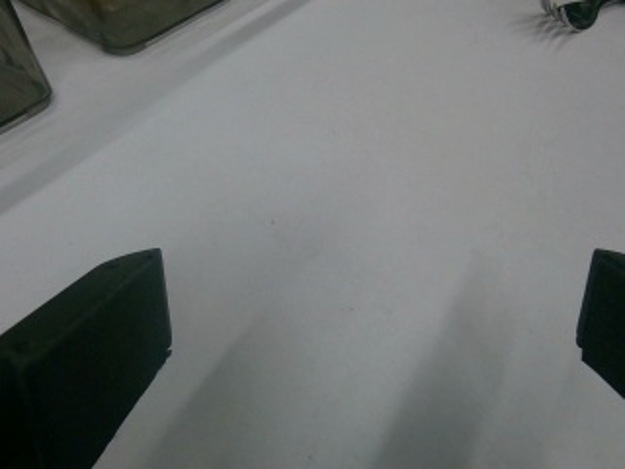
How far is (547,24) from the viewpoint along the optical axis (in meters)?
0.242

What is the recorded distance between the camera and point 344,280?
13.6 centimetres

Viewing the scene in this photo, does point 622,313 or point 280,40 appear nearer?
point 622,313

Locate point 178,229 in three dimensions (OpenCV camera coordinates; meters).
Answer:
(-0.044, -0.002, 0.141)

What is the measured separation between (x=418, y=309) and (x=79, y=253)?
10.7cm

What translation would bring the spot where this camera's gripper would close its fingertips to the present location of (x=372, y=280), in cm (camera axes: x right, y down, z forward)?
(0.4, 0.7, 2.4)

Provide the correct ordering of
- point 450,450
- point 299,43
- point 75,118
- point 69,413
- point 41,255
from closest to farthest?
1. point 69,413
2. point 450,450
3. point 41,255
4. point 75,118
5. point 299,43

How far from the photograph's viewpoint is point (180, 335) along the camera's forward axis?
0.122 metres

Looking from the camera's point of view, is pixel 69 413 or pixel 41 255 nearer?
pixel 69 413

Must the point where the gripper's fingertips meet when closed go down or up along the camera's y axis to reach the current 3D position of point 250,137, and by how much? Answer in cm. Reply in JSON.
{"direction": "up", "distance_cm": 4.5}

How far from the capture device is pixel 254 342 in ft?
0.402

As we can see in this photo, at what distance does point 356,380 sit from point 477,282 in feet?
0.178

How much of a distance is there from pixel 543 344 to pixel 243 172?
117 millimetres

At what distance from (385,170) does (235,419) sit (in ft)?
0.337

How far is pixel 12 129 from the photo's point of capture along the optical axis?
0.522 ft

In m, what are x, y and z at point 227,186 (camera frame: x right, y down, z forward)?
(-0.030, -0.017, 0.153)

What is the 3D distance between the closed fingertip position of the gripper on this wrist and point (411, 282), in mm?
31

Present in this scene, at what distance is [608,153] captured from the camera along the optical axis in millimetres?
183

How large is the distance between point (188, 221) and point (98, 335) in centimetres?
8.0

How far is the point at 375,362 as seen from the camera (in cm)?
12.2

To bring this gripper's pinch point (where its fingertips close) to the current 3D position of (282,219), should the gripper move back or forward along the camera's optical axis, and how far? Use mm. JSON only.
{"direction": "forward", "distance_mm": 34}

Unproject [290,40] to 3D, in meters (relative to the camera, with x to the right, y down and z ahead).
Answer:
(-0.011, -0.095, 0.207)

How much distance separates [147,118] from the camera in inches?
6.63

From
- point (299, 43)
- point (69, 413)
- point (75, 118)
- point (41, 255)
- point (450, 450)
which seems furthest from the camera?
point (299, 43)

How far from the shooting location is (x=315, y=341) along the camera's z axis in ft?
0.407

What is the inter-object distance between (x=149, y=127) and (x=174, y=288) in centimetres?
7.1

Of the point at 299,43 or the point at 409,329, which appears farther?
the point at 299,43
